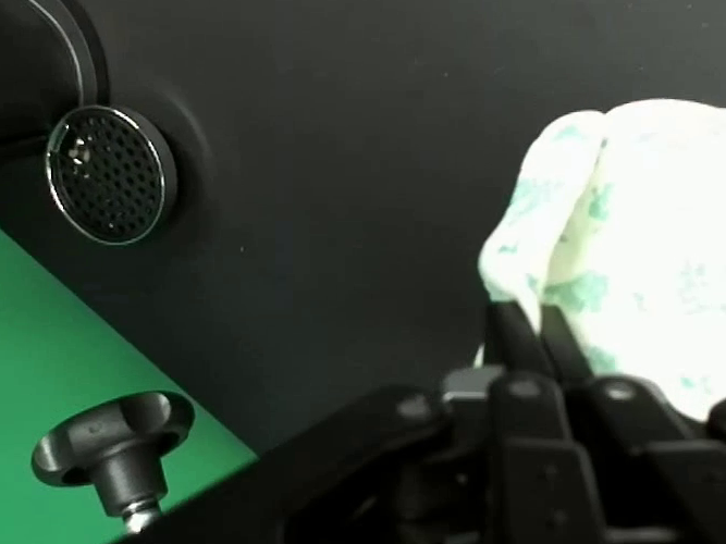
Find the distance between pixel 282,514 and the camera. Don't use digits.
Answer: ninety-six millimetres
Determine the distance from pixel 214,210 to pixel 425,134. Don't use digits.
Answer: one hundred fifty-eight millimetres
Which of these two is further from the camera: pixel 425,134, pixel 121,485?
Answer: pixel 425,134
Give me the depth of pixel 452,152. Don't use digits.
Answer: four hundred sixty-six millimetres
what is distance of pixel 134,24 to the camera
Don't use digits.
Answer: five hundred eighteen millimetres
